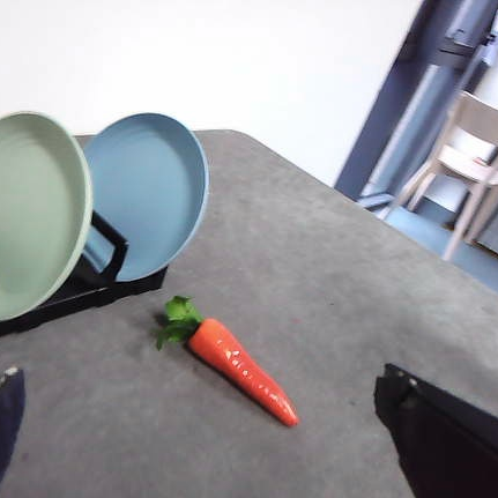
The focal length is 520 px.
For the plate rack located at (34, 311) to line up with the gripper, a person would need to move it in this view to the right.
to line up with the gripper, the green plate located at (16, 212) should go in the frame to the right.
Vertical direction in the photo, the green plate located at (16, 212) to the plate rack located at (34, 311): down.
